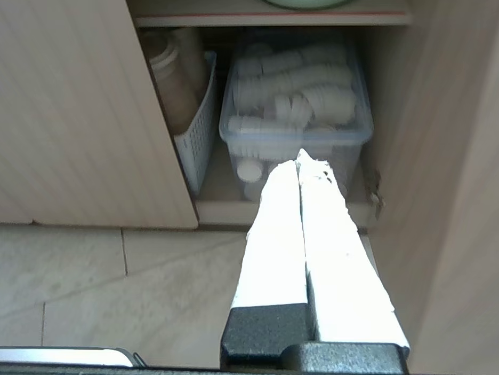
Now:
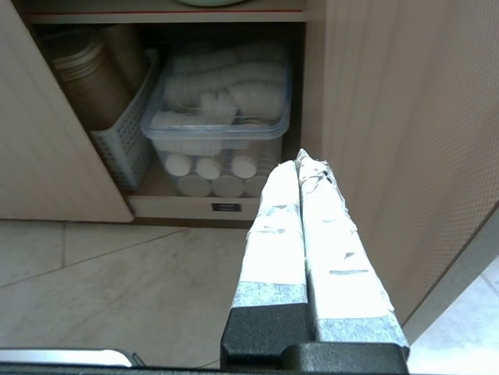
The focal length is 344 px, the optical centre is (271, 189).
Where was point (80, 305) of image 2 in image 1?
[150, 315]
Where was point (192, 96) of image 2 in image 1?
[261, 100]
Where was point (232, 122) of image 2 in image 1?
[305, 126]
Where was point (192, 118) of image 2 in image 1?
[270, 122]
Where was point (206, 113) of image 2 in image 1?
[281, 117]
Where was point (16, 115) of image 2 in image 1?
[101, 120]
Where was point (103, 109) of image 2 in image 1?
[175, 113]
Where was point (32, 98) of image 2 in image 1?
[123, 102]
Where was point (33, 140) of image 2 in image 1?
[113, 145]
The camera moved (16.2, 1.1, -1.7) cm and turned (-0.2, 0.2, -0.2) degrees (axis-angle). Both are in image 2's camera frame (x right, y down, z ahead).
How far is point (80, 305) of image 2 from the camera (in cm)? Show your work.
Match in image 1: (150, 315)
Lens distortion: small
With the camera's turn undone = (150, 315) rotated by (0.2, -0.2, 0.2) degrees = (148, 313)
Parallax in x = 148 - 80 = 68 px
Pixels from centre = 148 - 271 = -123 px
Depth = (focal length * move right - pixels from centre * move ahead) / parallax = (344 * 16.2 - (-123) * (-1.7)) / 68 = (5572.8 - 209.1) / 68 = 5363.7 / 68 = 78.9 cm
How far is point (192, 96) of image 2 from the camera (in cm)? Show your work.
Match in image 1: (261, 100)
Lens distortion: small
With the camera's turn undone = (261, 100) rotated by (0.2, -0.2, 0.2) degrees = (260, 99)
Parallax in x = 260 - 192 = 68 px
Pixels from centre = 260 - 271 = -11 px
Depth = (focal length * move right - pixels from centre * move ahead) / parallax = (344 * 16.2 - (-11) * (-1.7)) / 68 = (5572.8 - 18.7) / 68 = 5554.1 / 68 = 81.7 cm
